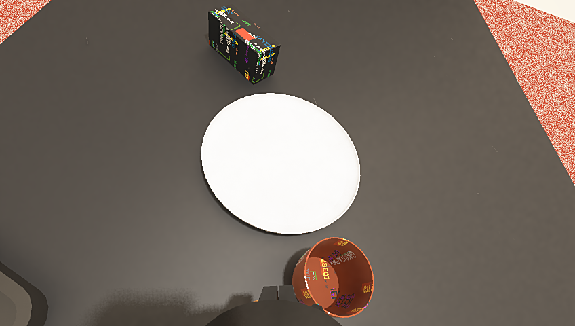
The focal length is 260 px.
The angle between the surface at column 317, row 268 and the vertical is 90 degrees.
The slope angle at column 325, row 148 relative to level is 0 degrees.
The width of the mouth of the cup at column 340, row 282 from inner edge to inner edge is 0.062 m.
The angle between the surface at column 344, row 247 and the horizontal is 89 degrees.
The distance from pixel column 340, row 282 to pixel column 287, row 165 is 0.150 m.
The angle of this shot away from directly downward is 33 degrees.
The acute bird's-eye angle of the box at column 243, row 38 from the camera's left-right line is 43 degrees.
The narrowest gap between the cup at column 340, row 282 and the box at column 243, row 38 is 0.258 m.
